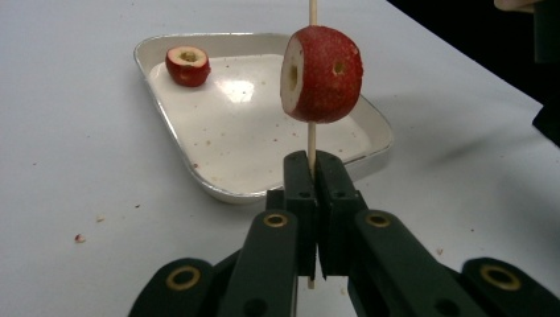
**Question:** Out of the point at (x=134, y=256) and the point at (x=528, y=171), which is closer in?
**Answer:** That would be the point at (x=134, y=256).

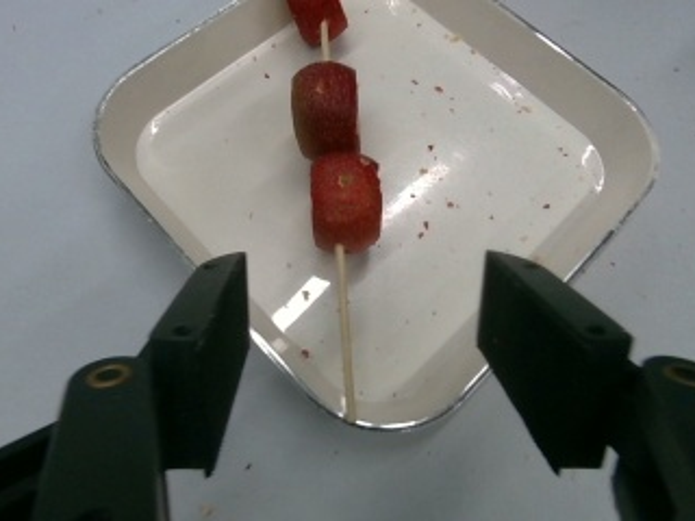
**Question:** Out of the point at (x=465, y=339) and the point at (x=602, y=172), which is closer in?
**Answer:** That would be the point at (x=465, y=339).

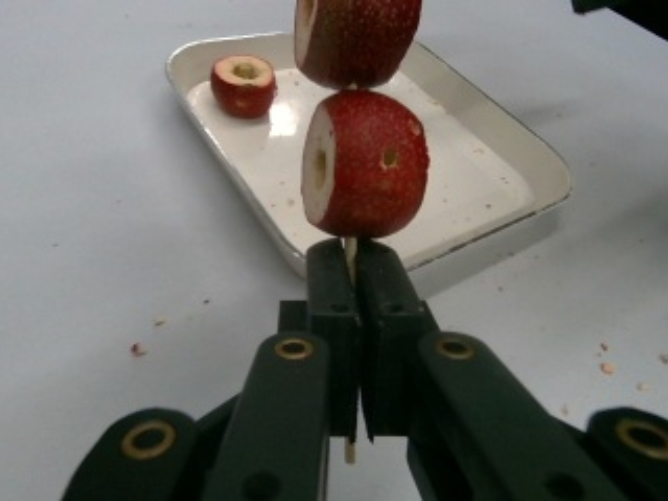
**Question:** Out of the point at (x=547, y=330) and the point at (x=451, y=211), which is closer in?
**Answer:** That would be the point at (x=547, y=330).

